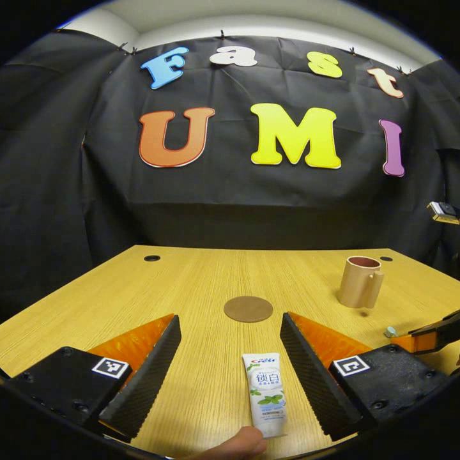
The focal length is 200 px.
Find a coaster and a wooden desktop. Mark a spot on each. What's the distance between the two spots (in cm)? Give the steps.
Coaster: at (248, 308), depth ≈ 32.1 cm
Wooden desktop: at (145, 287), depth ≈ 37.4 cm
Offset in the image plane ≈ 20.2 cm
Depth offset = 37.4 - 32.1 = 5.3 cm
Straight-line distance = sqrt(offset in the image plane^2 + depth offset^2) = sqrt(20.2^2 + 5.3^2) = 20.9 cm
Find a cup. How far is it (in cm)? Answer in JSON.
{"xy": [360, 282], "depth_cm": 28.5}
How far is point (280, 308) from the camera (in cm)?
32.1
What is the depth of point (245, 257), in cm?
59.9
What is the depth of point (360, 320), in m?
0.263
